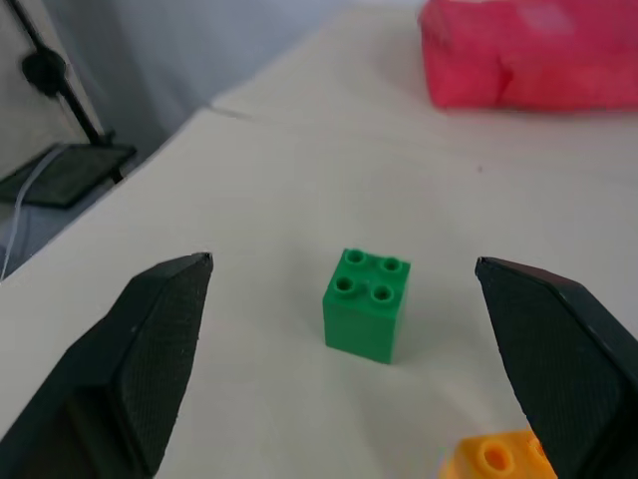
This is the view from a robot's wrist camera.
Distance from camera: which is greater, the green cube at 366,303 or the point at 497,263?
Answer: the green cube at 366,303
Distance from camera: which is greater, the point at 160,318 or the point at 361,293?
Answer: the point at 361,293
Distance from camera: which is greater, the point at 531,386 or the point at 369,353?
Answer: the point at 369,353
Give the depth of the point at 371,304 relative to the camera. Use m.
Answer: 0.148 meters
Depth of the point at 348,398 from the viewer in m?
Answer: 0.154 meters
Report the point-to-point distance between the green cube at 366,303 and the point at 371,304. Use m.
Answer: 0.002 meters
